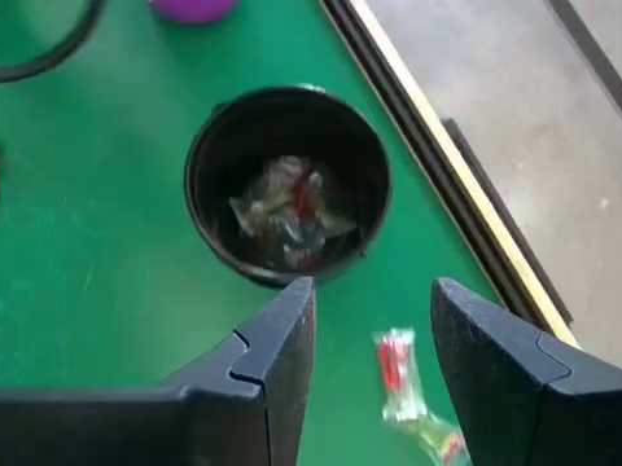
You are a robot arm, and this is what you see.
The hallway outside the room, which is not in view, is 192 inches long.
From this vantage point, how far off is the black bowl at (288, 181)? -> roughly 397 millimeters
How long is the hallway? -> The hallway is 192 inches long.
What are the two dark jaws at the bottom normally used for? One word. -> Gripping
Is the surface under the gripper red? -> No, it's green.
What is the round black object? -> It is an open black container, like a bowl or bin.
